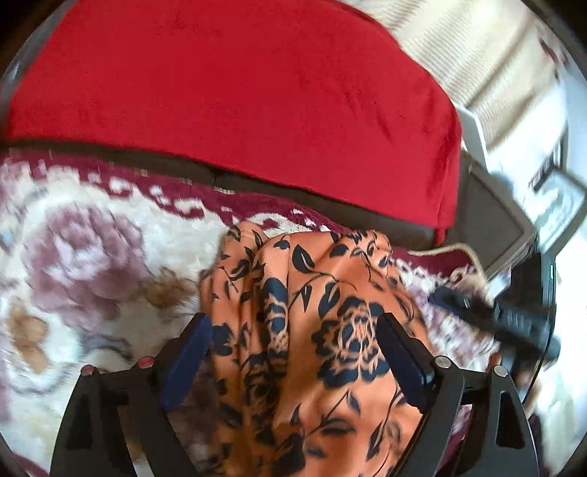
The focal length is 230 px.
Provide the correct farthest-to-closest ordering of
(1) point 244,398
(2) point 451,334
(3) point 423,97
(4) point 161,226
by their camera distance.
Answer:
1. (3) point 423,97
2. (2) point 451,334
3. (4) point 161,226
4. (1) point 244,398

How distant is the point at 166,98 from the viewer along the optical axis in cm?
29.9

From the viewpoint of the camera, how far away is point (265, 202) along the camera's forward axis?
390 mm

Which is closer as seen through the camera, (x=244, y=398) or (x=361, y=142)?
(x=244, y=398)

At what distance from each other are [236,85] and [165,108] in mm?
135

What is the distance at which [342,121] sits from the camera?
0.454 metres

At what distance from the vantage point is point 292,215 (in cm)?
36.8

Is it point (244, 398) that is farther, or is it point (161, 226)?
point (161, 226)

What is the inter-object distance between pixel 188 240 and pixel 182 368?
0.214 metres

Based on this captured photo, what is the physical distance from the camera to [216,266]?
218mm

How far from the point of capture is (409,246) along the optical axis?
2.103 ft

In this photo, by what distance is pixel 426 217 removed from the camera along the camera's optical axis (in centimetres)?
61.8

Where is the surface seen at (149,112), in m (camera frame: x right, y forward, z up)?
(-0.245, 0.293, 0.223)

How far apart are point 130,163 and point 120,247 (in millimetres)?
195

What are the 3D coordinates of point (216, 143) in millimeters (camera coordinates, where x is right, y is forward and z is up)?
(-135, 363, 168)

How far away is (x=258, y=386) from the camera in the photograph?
135 mm

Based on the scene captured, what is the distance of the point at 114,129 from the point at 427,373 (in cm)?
47.7

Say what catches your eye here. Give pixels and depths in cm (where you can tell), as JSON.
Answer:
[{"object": "red cloth", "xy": [238, 90], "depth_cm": 35.2}, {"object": "rug", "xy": [89, 258]}, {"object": "orange garment", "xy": [312, 314], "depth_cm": 17.2}]
